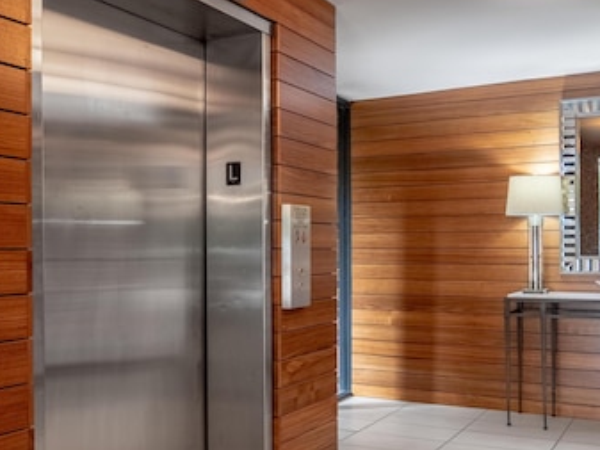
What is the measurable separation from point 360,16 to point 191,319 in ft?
5.98

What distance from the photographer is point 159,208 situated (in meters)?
3.05

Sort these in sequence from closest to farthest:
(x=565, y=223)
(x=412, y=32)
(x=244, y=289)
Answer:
(x=244, y=289), (x=412, y=32), (x=565, y=223)

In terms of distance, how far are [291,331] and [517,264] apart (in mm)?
2484

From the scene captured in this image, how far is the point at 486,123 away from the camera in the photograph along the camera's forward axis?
17.0 ft

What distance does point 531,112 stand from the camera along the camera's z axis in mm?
5006

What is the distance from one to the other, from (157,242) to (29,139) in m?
1.07

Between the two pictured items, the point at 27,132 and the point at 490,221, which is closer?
the point at 27,132

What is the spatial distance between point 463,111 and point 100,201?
331 centimetres

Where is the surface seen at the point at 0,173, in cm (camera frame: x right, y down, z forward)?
(-79, -14, 195)

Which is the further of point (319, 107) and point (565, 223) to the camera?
point (565, 223)

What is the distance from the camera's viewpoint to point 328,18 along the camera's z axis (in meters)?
3.55

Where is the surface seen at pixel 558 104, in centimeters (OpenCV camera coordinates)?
(187, -88, 491)

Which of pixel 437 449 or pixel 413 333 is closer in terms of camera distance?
pixel 437 449

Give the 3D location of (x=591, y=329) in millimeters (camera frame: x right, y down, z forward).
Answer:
(2077, 748, 4754)

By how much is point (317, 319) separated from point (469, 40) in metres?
1.94

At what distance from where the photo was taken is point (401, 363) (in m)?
5.55

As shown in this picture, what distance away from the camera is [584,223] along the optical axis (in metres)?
4.78

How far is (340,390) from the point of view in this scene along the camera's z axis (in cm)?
574

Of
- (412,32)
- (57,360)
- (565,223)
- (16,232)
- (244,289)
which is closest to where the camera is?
(16,232)

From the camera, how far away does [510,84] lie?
5.10m

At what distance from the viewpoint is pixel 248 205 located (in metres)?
3.12

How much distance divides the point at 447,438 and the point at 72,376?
2.64 metres
